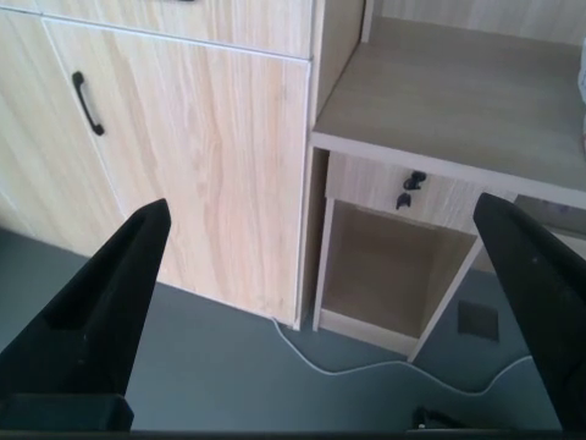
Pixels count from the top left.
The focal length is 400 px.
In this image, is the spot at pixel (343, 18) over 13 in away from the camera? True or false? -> True.
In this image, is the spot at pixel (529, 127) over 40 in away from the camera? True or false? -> False.
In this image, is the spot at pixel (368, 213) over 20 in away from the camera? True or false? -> True.
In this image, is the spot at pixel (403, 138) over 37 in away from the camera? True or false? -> False.
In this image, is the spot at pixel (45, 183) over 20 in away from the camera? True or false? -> True.
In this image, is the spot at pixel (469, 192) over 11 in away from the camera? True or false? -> True.
